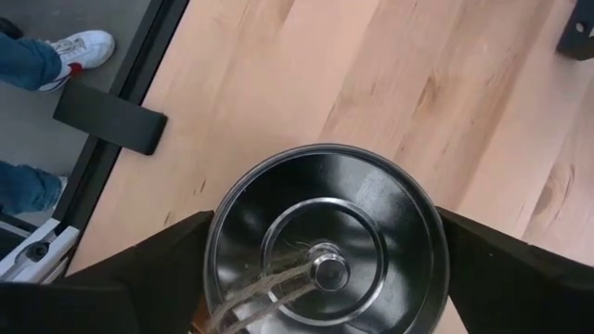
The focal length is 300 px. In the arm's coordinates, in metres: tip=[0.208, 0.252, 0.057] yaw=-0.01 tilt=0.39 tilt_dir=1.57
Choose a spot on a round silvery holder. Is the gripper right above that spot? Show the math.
Round silvery holder: at (325, 242)
Spot straight below the gripper: (322, 220)
Offset right in the image ≈ 0.000 m
Offset up in the image ≈ -0.005 m
Image right, in the arm's axes = (cos(yaw), sin(yaw)) = (cos(-0.01), sin(-0.01)) = (1.000, -0.010)
Image up, in the arm's axes = (-sin(yaw), cos(yaw)) = (0.010, 1.000)
Move = offset right · image right + offset up · image up = 0.000 · (1.000, -0.010) + (-0.005) · (0.010, 1.000) = (0.000, -0.005) m
Goal = tip + move = (0.208, 0.252) + (0.000, -0.005) = (0.208, 0.247) m
Distance to move = √(0.000² + (-0.005)²) = 0.005 m
Lined up (within 0.02 m)? 0.005 < 0.02, so yes
